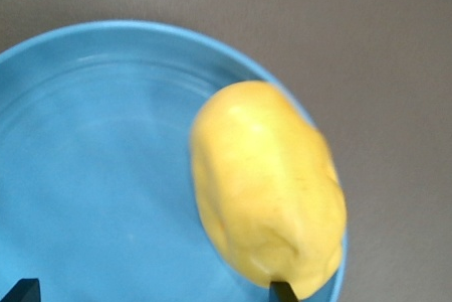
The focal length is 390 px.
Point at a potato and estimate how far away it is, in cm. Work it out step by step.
Location: (268, 192)
Opposite edges: (232, 84), (302, 297)
Size in pixels = √((302 − 232)² + (297 − 84)²) = 224 px
True size ≈ 8.8 cm
Depth = focal length × true size ÷ size in pixels = 390 × 8.8 ÷ 224 = 15.3 cm
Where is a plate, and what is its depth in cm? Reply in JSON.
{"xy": [61, 196], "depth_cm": 19.0}
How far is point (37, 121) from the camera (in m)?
0.184
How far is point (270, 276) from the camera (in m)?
0.148
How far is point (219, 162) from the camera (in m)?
0.149
